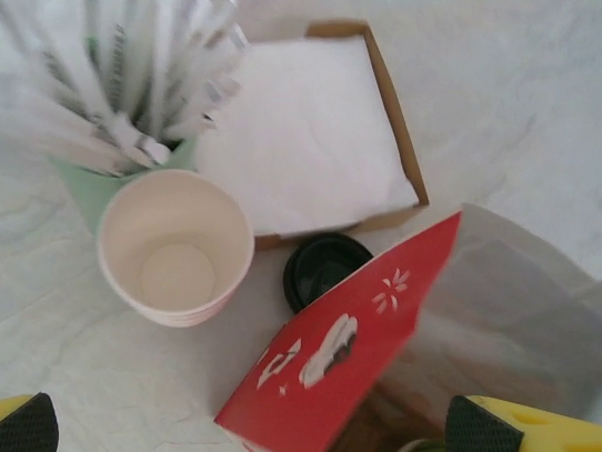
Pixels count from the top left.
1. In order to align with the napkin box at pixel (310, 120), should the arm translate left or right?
right
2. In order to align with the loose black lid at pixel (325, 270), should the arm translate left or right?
right
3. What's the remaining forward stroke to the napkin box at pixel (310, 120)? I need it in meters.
0.368 m
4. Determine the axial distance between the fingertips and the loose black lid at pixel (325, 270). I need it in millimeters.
285 mm
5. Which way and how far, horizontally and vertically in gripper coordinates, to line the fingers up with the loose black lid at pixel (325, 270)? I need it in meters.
0.071 m right and 0.116 m down
